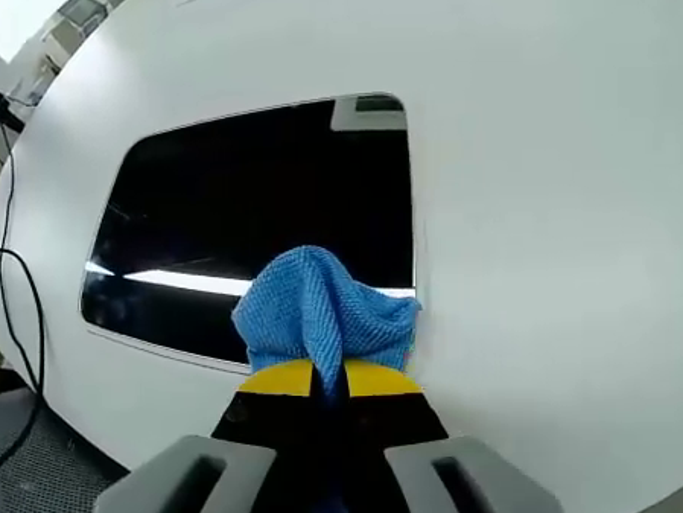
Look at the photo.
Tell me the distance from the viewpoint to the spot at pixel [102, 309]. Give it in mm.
Roughly 173 mm.
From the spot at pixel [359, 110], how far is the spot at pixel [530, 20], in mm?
Roughly 202 mm in a straight line.
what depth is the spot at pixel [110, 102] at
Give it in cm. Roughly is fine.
Around 28 cm.
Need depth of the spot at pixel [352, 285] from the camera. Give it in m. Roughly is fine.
About 0.12 m from the camera.
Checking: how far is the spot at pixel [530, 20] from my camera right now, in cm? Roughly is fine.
That's 19 cm.
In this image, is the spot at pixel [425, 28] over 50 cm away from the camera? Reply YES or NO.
NO
